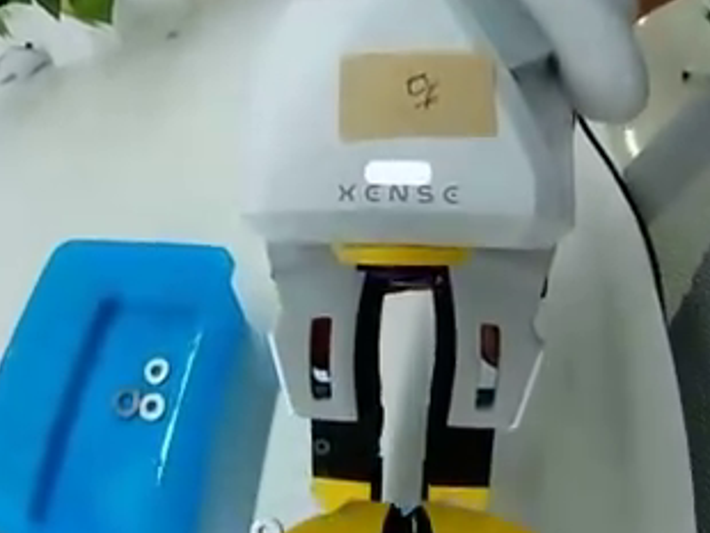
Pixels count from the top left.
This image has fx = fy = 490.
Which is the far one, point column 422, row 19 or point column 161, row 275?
Point column 161, row 275 is deeper.
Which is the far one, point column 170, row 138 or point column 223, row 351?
Point column 170, row 138 is deeper.
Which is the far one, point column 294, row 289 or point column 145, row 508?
Point column 145, row 508 is deeper.
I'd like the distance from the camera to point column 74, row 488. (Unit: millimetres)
Approximately 209 mm.
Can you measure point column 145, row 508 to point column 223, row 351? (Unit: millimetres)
That's roughly 93 mm.
